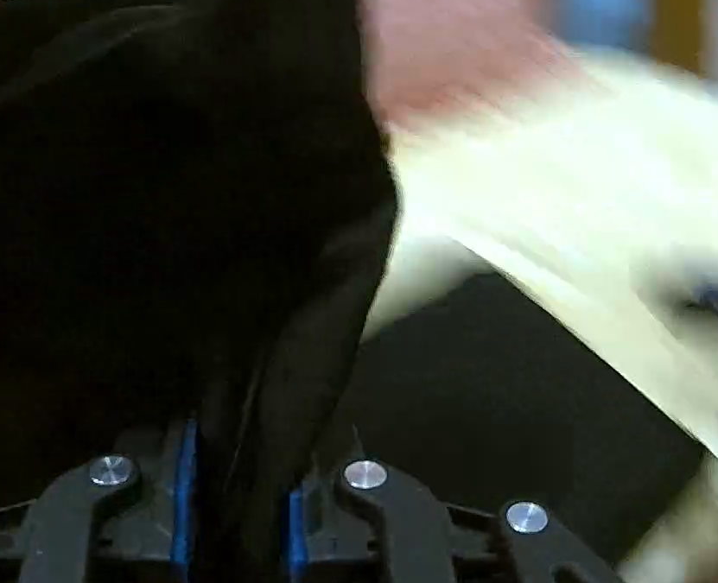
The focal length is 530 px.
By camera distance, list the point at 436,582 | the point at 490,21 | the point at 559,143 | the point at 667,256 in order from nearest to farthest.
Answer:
the point at 436,582, the point at 667,256, the point at 559,143, the point at 490,21

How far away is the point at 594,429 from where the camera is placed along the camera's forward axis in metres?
0.224

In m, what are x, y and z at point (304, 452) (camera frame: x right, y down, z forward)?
(-0.008, 0.027, 0.087)

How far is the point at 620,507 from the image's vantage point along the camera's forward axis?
0.625ft

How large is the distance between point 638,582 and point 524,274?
0.651 ft

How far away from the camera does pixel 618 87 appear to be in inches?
21.99

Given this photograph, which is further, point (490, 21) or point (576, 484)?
point (490, 21)

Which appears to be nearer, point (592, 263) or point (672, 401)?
point (672, 401)

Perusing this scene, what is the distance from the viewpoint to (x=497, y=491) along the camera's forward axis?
209 millimetres

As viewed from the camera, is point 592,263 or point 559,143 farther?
point 559,143

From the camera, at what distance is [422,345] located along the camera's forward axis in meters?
0.283

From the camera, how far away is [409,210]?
395mm

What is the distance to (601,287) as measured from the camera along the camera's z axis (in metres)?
0.300

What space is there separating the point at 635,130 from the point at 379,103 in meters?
0.269

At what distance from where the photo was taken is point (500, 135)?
48.4 centimetres

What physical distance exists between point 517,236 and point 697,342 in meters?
0.145

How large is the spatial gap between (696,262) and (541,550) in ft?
1.020

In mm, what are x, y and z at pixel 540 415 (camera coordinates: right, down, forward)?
(87, 58, 237)

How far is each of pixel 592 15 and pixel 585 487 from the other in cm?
165.4

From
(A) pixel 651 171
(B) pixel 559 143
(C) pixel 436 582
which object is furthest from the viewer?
(B) pixel 559 143

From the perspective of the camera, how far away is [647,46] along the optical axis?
5.113ft

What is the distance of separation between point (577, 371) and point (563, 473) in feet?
0.200

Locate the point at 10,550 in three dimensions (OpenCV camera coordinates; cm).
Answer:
(-4.6, 3.8, 5.7)
